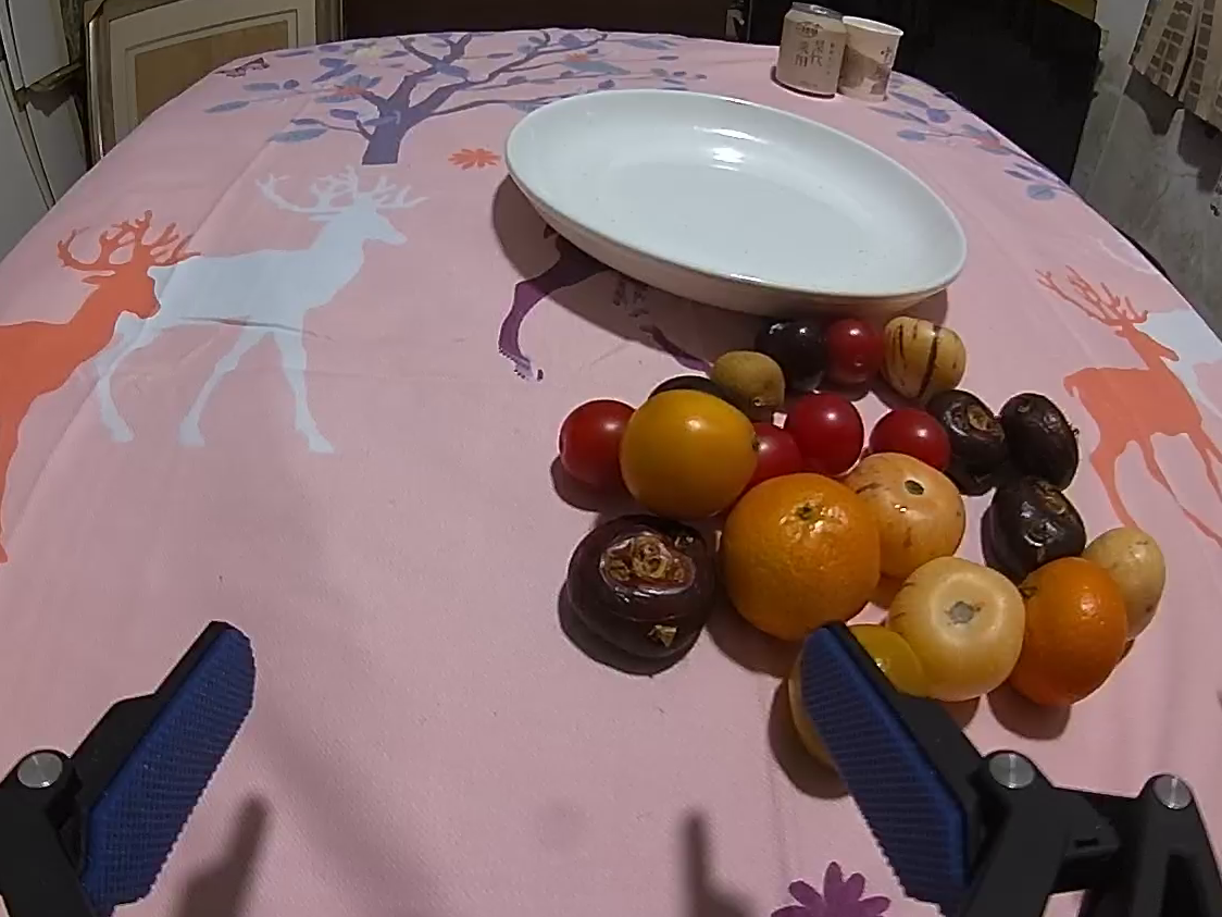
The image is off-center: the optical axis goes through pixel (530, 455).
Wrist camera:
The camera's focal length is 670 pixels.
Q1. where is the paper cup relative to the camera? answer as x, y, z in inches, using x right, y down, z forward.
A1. [13.8, -15.6, 20.7]

